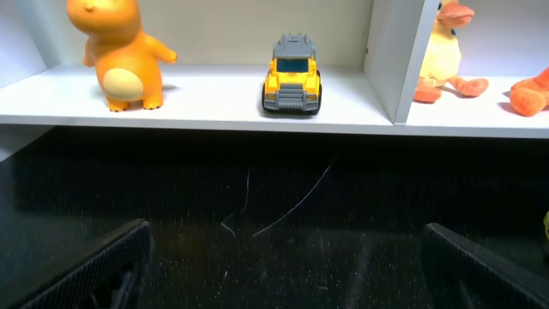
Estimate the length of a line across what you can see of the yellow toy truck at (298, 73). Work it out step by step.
Real size ~ 5.3 cm
Opposite edges: (269, 71), (319, 75)
Size in the image = sqrt((319 - 269)**2 + (75 - 71)**2) = 50 px
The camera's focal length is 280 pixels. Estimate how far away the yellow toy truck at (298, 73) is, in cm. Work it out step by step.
Distance = focal length * real size / size in the image = 280 * 5.3 / 50 = 29.7 cm
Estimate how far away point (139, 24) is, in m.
0.29
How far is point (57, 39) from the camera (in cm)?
47.0
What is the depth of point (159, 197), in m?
0.34
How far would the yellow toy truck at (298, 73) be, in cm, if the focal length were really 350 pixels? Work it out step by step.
Distance = focal length * real size / size in the image = 350 * 5.3 / 50 = 37.1 cm
